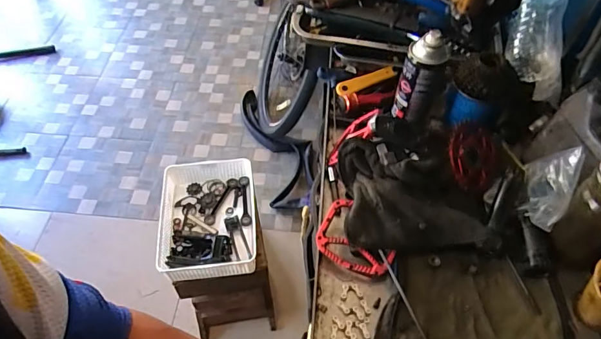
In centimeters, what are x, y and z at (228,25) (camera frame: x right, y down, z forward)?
(-41.0, -80.8, 241.4)

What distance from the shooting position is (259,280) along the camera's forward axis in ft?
3.953

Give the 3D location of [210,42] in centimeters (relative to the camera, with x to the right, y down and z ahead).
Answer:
(-49.2, -68.7, 231.6)

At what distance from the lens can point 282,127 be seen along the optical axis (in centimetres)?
173.7

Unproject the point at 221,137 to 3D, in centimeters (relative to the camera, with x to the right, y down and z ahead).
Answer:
(-36.0, -14.3, 192.0)

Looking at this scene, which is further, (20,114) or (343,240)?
(20,114)

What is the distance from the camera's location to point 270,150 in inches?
75.55

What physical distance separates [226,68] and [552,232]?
6.277 ft

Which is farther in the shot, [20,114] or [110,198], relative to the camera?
[20,114]

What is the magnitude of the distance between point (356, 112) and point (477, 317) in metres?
0.392

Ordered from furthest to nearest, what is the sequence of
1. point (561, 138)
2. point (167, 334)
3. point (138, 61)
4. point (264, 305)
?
1. point (138, 61)
2. point (264, 305)
3. point (561, 138)
4. point (167, 334)

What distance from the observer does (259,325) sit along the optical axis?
1459mm

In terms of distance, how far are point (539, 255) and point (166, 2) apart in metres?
2.491

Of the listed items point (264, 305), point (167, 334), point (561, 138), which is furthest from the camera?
point (264, 305)

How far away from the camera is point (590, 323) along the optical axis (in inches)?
22.60

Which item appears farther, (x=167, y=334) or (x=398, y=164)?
(x=398, y=164)

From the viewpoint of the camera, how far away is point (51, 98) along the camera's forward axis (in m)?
2.070

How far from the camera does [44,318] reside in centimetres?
29.2

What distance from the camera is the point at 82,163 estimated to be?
1.843m

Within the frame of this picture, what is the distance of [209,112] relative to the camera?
2022 millimetres

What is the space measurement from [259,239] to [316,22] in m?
0.590

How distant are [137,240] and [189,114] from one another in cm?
69.5

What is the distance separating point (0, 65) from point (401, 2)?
220.5 cm
